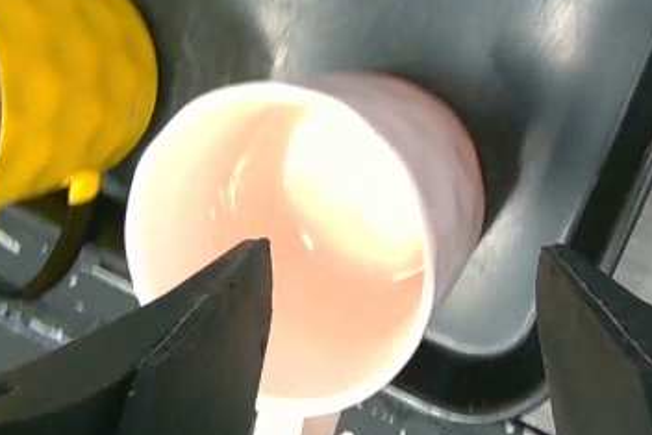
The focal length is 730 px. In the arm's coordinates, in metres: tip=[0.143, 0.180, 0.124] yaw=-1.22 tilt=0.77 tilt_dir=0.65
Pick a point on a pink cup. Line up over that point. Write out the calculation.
Pink cup: at (345, 169)
Spot straight below the gripper: (442, 220)
Gap right in the image ≈ -0.050 m
Gap up in the image ≈ 0.002 m
Image right, in the arm's axes = (cos(yaw), sin(yaw)) = (cos(-1.22), sin(-1.22)) = (0.344, -0.939)
Image up, in the arm's axes = (-sin(yaw), cos(yaw)) = (0.939, 0.344)
Move = gap right × image right + gap up × image up = -0.050 × (0.344, -0.939) + 0.002 × (0.939, 0.344) = (-0.015, 0.048) m
New position = tip + move = (0.143, 0.180) + (-0.015, 0.048) = (0.128, 0.228) m
Length of the move = √((-0.015)² + 0.048²) = 0.050 m
Already lined up (within 0.02 m)? 0.050 ≥ 0.02, so no
